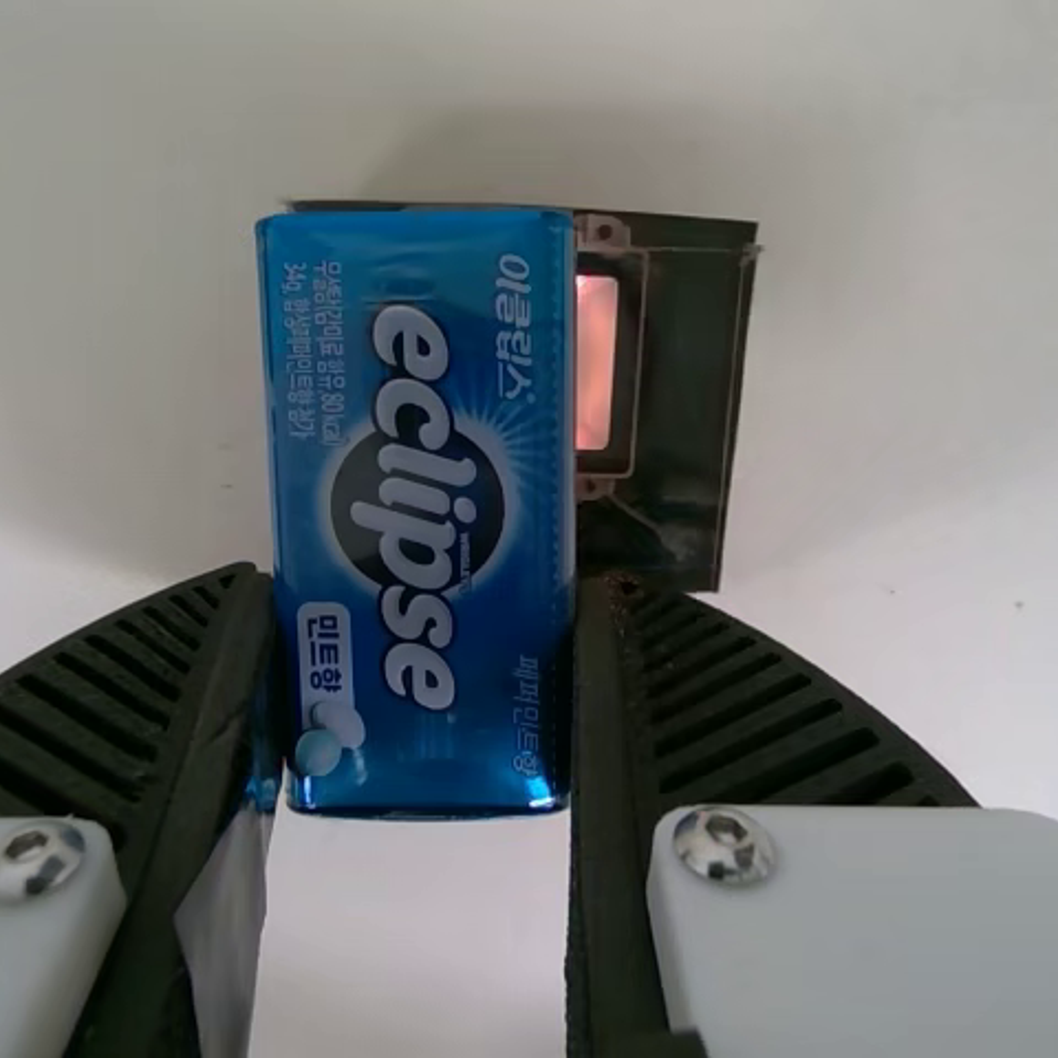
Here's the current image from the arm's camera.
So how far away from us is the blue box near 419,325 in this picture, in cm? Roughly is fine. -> 10 centimeters from the camera.
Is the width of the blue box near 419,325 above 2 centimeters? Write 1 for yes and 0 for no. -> 1
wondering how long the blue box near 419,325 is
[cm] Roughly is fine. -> It's 8 centimeters long.
